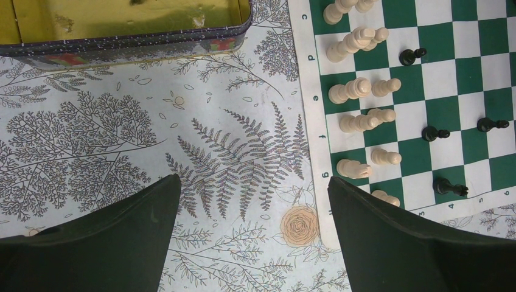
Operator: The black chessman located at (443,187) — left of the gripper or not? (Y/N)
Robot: N
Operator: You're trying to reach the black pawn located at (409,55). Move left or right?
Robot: Right, I think.
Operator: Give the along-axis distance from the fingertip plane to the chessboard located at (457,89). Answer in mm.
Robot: 141 mm forward.
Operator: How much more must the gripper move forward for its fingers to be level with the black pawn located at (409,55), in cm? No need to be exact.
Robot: Around 15 cm to go.
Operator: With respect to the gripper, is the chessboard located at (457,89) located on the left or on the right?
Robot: For the chessboard located at (457,89), it's right.
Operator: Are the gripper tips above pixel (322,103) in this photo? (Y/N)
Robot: N.
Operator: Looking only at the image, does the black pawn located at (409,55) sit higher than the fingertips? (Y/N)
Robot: Y.
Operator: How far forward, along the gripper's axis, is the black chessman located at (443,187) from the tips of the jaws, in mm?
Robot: I'd say 61 mm.
